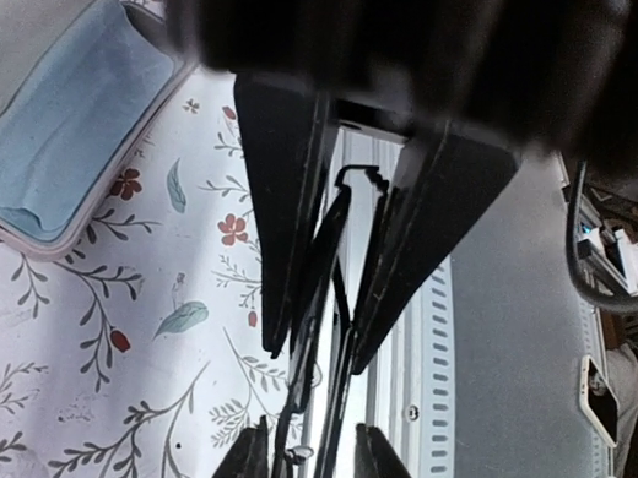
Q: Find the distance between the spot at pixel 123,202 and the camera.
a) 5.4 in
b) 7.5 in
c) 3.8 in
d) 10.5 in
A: b
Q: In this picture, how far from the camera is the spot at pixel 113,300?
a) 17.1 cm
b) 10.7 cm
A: a
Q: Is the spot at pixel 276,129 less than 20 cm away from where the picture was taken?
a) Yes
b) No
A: a
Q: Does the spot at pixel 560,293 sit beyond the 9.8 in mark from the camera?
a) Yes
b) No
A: a
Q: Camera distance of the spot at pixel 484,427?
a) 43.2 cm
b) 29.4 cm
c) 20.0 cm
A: b
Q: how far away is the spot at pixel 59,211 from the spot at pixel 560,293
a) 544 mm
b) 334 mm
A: a
